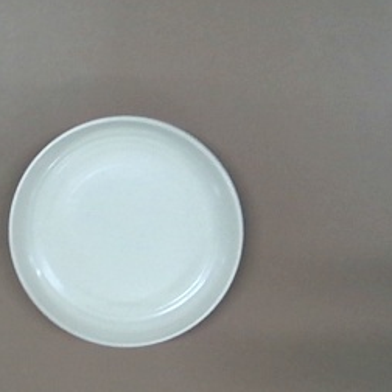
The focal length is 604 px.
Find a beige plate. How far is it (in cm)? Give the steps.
Location: (126, 232)
Opposite edges: (8, 231), (243, 231)
Size in pixels = 243 − 8 = 235 px
True size ≈ 20.0 cm
Depth = focal length × true size / size in pixels = 604 × 20.0 / 235 = 51.4 cm
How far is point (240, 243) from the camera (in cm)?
50.9
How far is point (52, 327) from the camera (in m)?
0.556
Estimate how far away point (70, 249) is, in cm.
53.7
